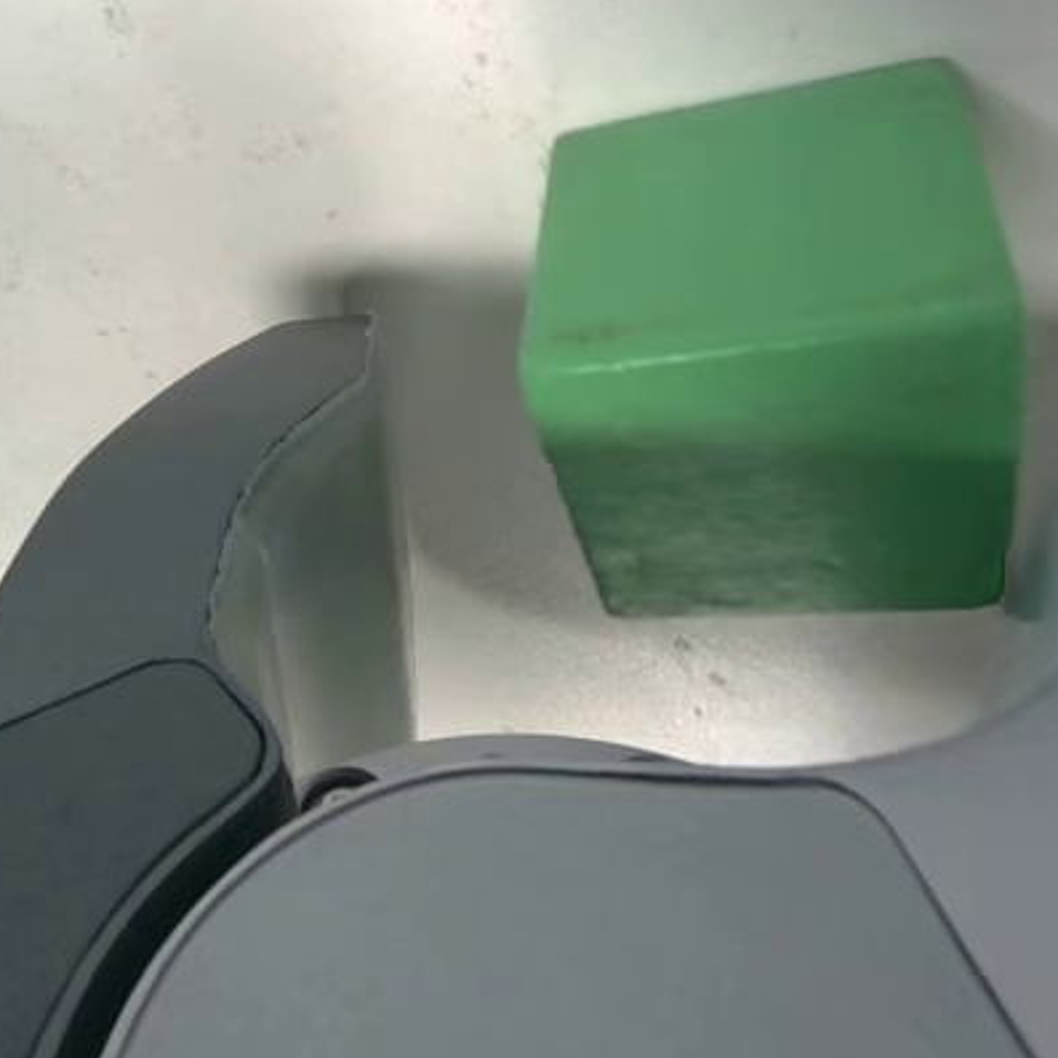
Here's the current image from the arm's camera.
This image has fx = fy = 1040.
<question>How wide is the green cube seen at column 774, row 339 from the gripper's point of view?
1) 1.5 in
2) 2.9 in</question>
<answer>1</answer>
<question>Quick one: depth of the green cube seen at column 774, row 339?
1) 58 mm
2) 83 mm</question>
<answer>2</answer>
